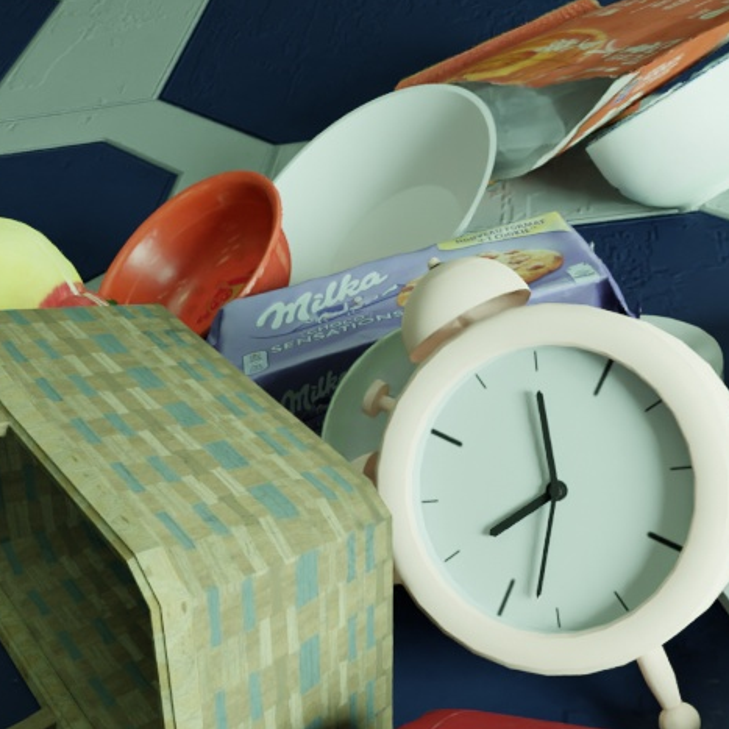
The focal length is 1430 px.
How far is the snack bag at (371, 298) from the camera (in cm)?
67.7
